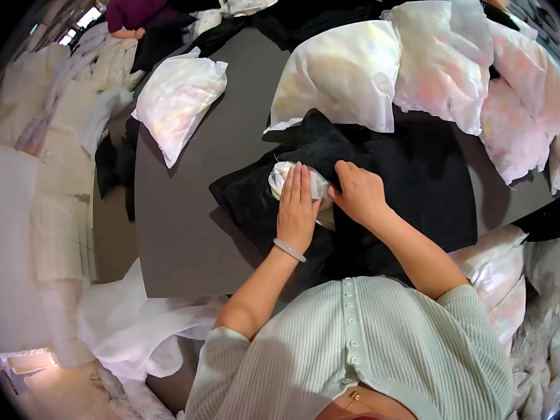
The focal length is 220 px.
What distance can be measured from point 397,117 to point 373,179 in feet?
1.076

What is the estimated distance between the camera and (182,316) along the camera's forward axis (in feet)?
3.594

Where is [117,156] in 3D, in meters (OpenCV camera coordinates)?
(-1.279, -0.433, 1.296)

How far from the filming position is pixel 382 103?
1.267ft

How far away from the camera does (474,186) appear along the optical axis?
1.366ft

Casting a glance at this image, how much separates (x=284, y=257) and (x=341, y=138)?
0.265 m

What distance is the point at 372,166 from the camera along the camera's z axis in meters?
0.488

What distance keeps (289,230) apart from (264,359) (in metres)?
0.219

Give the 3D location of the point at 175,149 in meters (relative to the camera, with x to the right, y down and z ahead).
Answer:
(-0.342, -0.197, 0.625)

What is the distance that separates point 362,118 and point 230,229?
16.78 inches

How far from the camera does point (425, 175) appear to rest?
0.459 meters

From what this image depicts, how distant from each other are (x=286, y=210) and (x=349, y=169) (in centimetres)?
13.0

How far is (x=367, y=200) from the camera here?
317mm

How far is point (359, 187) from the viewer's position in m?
0.320

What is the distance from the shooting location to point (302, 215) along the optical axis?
36.6 cm

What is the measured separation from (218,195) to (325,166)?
0.271 meters

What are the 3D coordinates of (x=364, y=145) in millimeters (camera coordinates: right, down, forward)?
(211, -165, 496)

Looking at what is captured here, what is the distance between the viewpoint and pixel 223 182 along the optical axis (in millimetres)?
495
